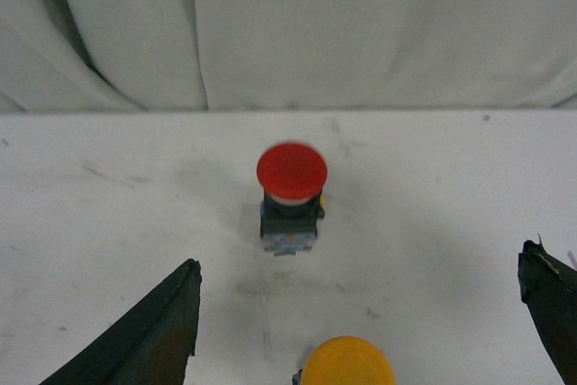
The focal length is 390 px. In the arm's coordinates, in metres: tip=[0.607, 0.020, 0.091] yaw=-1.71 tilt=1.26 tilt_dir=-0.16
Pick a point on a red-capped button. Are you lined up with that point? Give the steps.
Red-capped button: pixel (291, 169)
Where the gripper would land if lowered vertically: (319, 353)
Error right in the image ≈ -0.017 m
Error up in the image ≈ 0.090 m
Image right, in the arm's axes = (cos(yaw), sin(yaw)) = (cos(-1.71), sin(-1.71)) = (-0.139, -0.990)
Image up, in the arm's axes = (-sin(yaw), cos(yaw)) = (0.990, -0.139)
Move = error right · image right + error up · image up = -0.017 · (-0.139, -0.990) + 0.090 · (0.990, -0.139) = (0.091, 0.004) m
Goal = tip + move = (0.607, 0.020) + (0.091, 0.004) = (0.698, 0.024) m
Length of the move = √(0.091² + 0.004²) = 0.091 m
Lined up (within 0.02 m)? 0.091 ≥ 0.02, so no
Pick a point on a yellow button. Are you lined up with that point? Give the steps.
Yellow button: pixel (346, 371)
Where the gripper would land if lowered vertically: (319, 353)
Error right in the image ≈ 0.010 m
Error up in the image ≈ -0.007 m
Image right, in the arm's axes = (cos(yaw), sin(yaw)) = (cos(-1.71), sin(-1.71)) = (-0.139, -0.990)
Image up, in the arm's axes = (-sin(yaw), cos(yaw)) = (0.990, -0.139)
Move = error right · image right + error up · image up = 0.010 · (-0.139, -0.990) + (-0.007) · (0.990, -0.139) = (-0.008, -0.009) m
Goal = tip + move = (0.607, 0.020) + (-0.008, -0.009) = (0.599, 0.011) m
Length of the move = √((-0.008)² + (-0.009)²) = 0.012 m
Lined up (within 0.02 m)? 0.012 < 0.02, so yes
